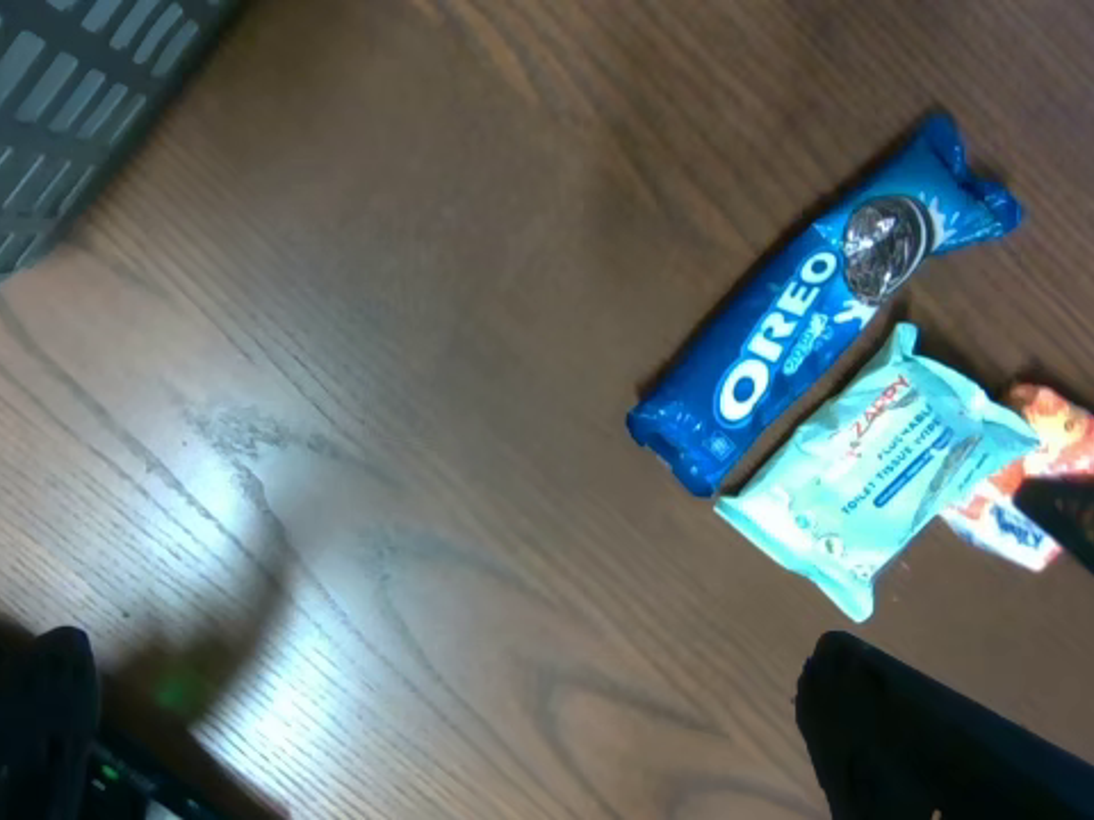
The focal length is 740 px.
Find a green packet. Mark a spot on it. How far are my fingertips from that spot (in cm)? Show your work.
Where the fingertips would meet: at (435, 673), depth ≈ 9.5 cm
Green packet: at (910, 436), depth ≈ 32.3 cm
Ahead = object depth − fingertip depth = 32.3 − 9.5 = 22.8 cm
Right of the fingertips ≈ 20.6 cm
Down from the fingertips ≈ -2.3 cm
Total distance = √(ahead² + right² + down²) = √(22.8² + 20.6² + (-2.3)²) = 30.8 cm
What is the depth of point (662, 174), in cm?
34.8
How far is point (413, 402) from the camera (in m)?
0.365
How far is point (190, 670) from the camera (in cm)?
38.8
